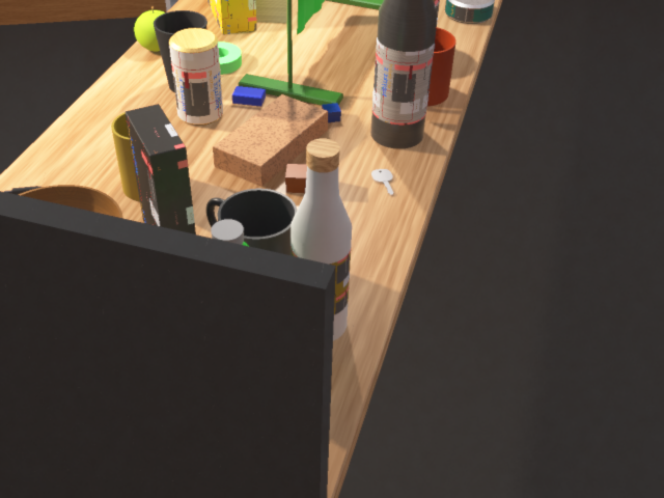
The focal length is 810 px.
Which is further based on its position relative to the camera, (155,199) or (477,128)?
(477,128)

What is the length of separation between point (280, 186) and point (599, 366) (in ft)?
4.34

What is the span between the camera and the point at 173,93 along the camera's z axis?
1235 mm

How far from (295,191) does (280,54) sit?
0.37 m

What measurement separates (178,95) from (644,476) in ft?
4.50

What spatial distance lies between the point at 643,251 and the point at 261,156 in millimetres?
1707

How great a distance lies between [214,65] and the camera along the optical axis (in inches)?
44.15

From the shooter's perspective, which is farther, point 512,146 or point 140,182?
point 512,146

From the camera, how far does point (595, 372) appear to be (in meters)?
2.07

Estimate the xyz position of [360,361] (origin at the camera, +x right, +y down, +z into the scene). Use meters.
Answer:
(0.030, 0.118, 0.851)

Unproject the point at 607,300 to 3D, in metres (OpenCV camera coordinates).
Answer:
(0.767, 0.143, 2.268)

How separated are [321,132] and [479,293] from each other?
1.24 meters

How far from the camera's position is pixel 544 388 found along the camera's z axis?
2031 mm

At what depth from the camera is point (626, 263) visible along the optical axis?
2.39 metres

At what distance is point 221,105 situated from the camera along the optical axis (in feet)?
3.86

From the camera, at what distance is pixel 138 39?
4.284 feet

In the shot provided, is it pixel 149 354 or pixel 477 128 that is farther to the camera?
pixel 477 128

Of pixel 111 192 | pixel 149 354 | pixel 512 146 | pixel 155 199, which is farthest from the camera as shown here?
pixel 512 146

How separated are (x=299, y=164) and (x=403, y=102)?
0.16 meters

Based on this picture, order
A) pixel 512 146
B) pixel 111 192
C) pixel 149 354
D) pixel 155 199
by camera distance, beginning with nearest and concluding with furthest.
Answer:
1. pixel 149 354
2. pixel 155 199
3. pixel 111 192
4. pixel 512 146

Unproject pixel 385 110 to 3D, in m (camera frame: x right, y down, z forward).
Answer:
(0.073, -0.188, 1.107)

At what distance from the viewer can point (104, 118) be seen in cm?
118.0

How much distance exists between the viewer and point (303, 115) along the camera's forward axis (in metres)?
1.14
